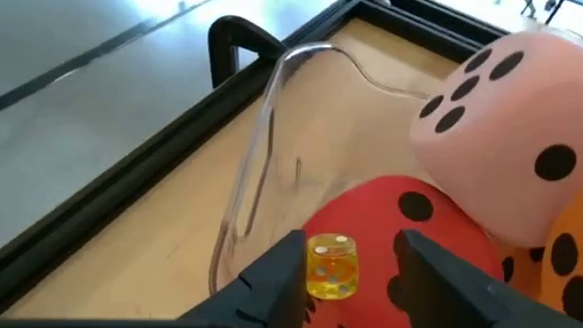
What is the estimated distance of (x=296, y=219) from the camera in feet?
0.876

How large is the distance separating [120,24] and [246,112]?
184.0 centimetres

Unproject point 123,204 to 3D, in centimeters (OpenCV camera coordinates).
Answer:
(-11.3, 2.8, 25.6)

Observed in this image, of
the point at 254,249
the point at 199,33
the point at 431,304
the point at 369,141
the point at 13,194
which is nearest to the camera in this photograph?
the point at 431,304

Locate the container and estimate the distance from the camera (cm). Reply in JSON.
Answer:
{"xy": [260, 168], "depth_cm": 29.4}

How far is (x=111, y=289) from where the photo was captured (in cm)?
22.7

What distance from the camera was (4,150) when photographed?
1333 mm

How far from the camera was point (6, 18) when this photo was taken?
1.798 m

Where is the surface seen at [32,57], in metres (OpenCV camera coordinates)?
(-1.090, -0.446, 1.647)

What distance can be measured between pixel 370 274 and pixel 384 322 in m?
0.020

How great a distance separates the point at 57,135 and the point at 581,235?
1592 millimetres

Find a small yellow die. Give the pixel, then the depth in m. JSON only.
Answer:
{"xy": [332, 266], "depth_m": 0.113}

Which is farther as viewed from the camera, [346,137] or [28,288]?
[346,137]

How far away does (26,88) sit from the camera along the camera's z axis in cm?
153.5

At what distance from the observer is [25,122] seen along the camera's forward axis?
4.661 feet

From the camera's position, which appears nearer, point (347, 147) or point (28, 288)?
point (28, 288)

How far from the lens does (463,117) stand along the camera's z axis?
0.546ft

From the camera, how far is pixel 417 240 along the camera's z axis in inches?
3.72

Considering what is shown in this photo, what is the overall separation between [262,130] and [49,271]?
177 mm

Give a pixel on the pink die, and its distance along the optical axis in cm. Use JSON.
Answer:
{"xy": [529, 108], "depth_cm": 15.1}
